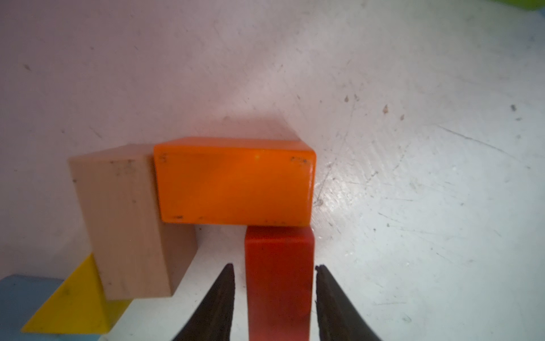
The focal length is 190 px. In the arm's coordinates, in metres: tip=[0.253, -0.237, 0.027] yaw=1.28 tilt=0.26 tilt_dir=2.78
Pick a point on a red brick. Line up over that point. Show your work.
Red brick: pixel (278, 283)
Where the gripper would land: (273, 275)
Offset right in the picture ≈ 0.002 m
Offset up in the picture ≈ 0.010 m, after correcting for the viewing angle (in raw pixels, the point is below the landing spot)
Picture right, in the arm's axes = (cos(yaw), sin(yaw)) = (cos(1.28), sin(1.28)) = (0.287, 0.958)
Picture up, in the arm's axes = (-sin(yaw), cos(yaw)) = (-0.958, 0.287)
Move = offset right * picture right + offset up * picture up = 0.002 * (0.287, 0.958) + 0.010 * (-0.958, 0.287) = (-0.009, 0.005) m
Target = tip + move = (0.253, -0.237) + (-0.009, 0.005) = (0.244, -0.232) m
Length of the move = sqrt((-0.009)^2 + 0.005^2) = 0.010 m
Lined up to begin with (within 0.02 m)? 0.010 < 0.02, so yes
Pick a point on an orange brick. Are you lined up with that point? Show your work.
Orange brick: pixel (234, 182)
Where the gripper would land: (273, 275)
Offset right in the picture ≈ -0.015 m
Offset up in the picture ≈ 0.049 m
Picture right, in the arm's axes = (cos(yaw), sin(yaw)) = (cos(1.28), sin(1.28)) = (0.287, 0.958)
Picture up, in the arm's axes = (-sin(yaw), cos(yaw)) = (-0.958, 0.287)
Move = offset right * picture right + offset up * picture up = -0.015 * (0.287, 0.958) + 0.049 * (-0.958, 0.287) = (-0.051, 0.000) m
Target = tip + move = (0.253, -0.237) + (-0.051, 0.000) = (0.202, -0.237) m
Length of the move = sqrt((-0.051)^2 + 0.000^2) = 0.051 m
Lined up (within 0.02 m)? 0.051 >= 0.02, so no
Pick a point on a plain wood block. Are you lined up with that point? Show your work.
Plain wood block: pixel (123, 212)
Where the gripper would land: (273, 275)
Offset right in the picture ≈ -0.058 m
Offset up in the picture ≈ 0.038 m
Picture right, in the arm's axes = (cos(yaw), sin(yaw)) = (cos(1.28), sin(1.28)) = (0.287, 0.958)
Picture up, in the arm's axes = (-sin(yaw), cos(yaw)) = (-0.958, 0.287)
Move = offset right * picture right + offset up * picture up = -0.058 * (0.287, 0.958) + 0.038 * (-0.958, 0.287) = (-0.053, -0.045) m
Target = tip + move = (0.253, -0.237) + (-0.053, -0.045) = (0.200, -0.282) m
Length of the move = sqrt((-0.053)^2 + (-0.045)^2) = 0.070 m
Lined up (within 0.02 m)? 0.070 >= 0.02, so no
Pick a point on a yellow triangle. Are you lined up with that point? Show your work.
Yellow triangle: pixel (76, 301)
Where the gripper would land: (273, 275)
Offset right in the picture ≈ -0.087 m
Offset up in the picture ≈ -0.001 m
Picture right, in the arm's axes = (cos(yaw), sin(yaw)) = (cos(1.28), sin(1.28)) = (0.287, 0.958)
Picture up, in the arm's axes = (-sin(yaw), cos(yaw)) = (-0.958, 0.287)
Move = offset right * picture right + offset up * picture up = -0.087 * (0.287, 0.958) + (-0.001) * (-0.958, 0.287) = (-0.024, -0.084) m
Target = tip + move = (0.253, -0.237) + (-0.024, -0.084) = (0.229, -0.321) m
Length of the move = sqrt((-0.024)^2 + (-0.084)^2) = 0.087 m
Lined up (within 0.02 m)? 0.087 >= 0.02, so no
